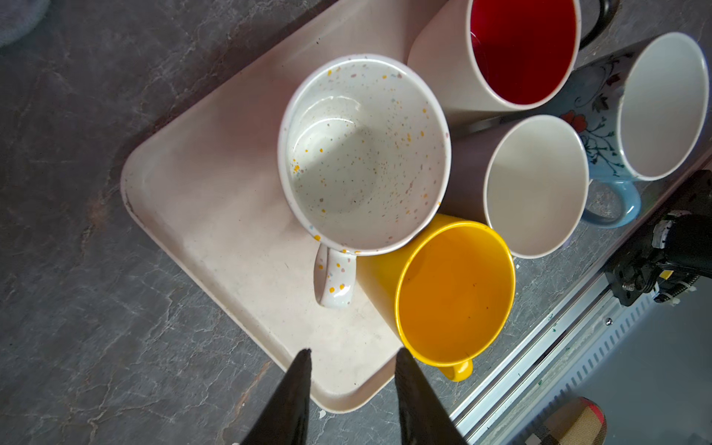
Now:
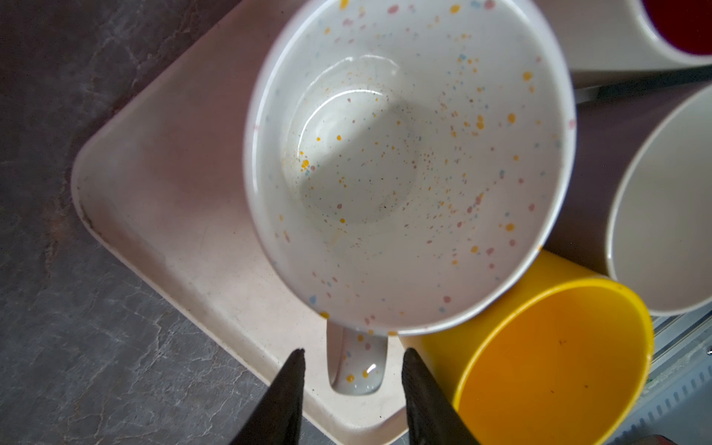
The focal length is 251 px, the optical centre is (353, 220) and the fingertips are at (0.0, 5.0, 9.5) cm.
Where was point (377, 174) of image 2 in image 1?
[348, 177]
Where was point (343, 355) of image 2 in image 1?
[327, 275]
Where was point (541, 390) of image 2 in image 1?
[462, 318]
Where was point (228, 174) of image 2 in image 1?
[238, 174]
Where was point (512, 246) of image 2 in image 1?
[426, 205]
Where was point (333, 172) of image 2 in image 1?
[317, 174]
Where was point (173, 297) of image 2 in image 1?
[190, 270]
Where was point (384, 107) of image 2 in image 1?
[352, 130]
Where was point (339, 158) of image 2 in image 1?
[321, 165]
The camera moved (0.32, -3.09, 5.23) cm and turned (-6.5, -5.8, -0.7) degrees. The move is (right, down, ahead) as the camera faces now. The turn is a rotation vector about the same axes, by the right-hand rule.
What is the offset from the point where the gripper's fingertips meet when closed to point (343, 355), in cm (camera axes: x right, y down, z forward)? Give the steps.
In image 1: (327, 275)
Lens distortion: small
Without the rotation = (327, 275) rotated by (6.5, 5.8, 0.7) degrees = (352, 245)
Parallax in y = 245 - 355 = -110 px
Pixels from centre = 245 - 220 = 25 px
Depth = (focal length × move down - pixels from centre × move ahead) / parallax = (251 × (-3.09) - 25 × 5.23) / (-110) = (-775.59 - 130.75) / (-110) = -906.34 / (-110) = 8.2 cm
Right of the camera ≈ -0.3 cm
Down from the camera ≈ 4.2 cm
From the fingertips = (right, down, depth) - fingertips = (-0.3, 4.2, 8.2) - (0.0, 5.0, 9.5) = (-0.3, -0.8, -1.3) cm
Between the fingers? maybe
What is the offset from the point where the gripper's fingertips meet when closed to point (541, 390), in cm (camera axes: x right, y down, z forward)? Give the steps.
In image 1: (462, 318)
Lens distortion: small
Without the rotation = (462, 318) rotated by (6.5, 5.8, 0.7) degrees = (488, 292)
Parallax in y = 292 - 390 = -98 px
Pixels from centre = 292 - 220 = 72 px
Depth = (focal length × move down - pixels from centre × move ahead) / parallax = (251 × (-3.09) - 72 × 5.23) / (-98) = (-775.59 - 376.56) / (-98) = -1152.15 / (-98) = 11.8 cm
Right of the camera ≈ 8.9 cm
Down from the camera ≈ 7.6 cm
From the fingertips = (right, down, depth) - fingertips = (8.9, 7.6, 11.8) - (0.0, 5.0, 9.5) = (8.9, 2.6, 2.3) cm
Between the fingers? no
